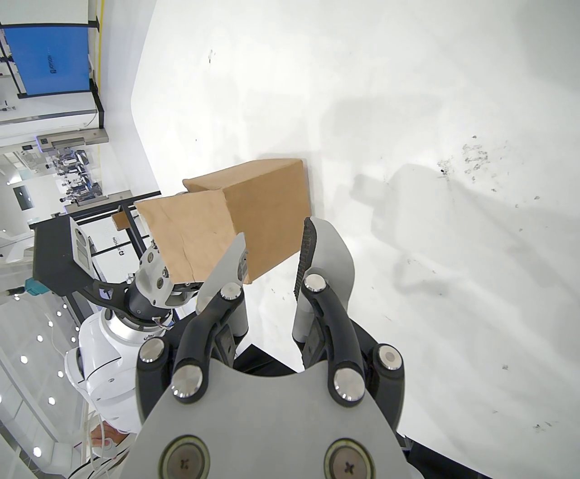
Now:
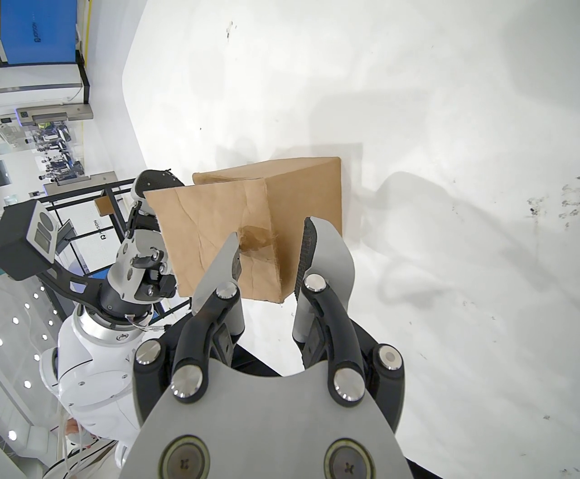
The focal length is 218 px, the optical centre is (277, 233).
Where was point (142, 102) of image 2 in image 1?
[148, 122]
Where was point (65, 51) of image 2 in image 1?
[80, 81]
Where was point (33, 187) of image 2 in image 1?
[55, 209]
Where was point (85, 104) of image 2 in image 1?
[100, 128]
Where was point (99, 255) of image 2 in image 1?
[118, 270]
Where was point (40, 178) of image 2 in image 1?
[61, 200]
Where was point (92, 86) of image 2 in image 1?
[106, 112]
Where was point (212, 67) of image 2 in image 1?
[201, 88]
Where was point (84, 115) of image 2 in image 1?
[100, 139]
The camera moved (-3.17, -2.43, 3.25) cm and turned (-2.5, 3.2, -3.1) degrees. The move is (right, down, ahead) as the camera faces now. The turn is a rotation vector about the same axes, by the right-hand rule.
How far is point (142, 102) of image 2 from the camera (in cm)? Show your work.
Same point in image 1: (148, 122)
Lens distortion: small
Corrected for the turn = (148, 122) rotated by (2.5, -3.2, 3.1) degrees = (134, 98)
Shift in x = 134 - 142 = -8 px, too small to triangulate
Depth by eye ~ 38.5 cm
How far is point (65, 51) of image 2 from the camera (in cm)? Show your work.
Same point in image 1: (80, 81)
Lens distortion: too large to triangulate
Depth by eye ~ 286.5 cm
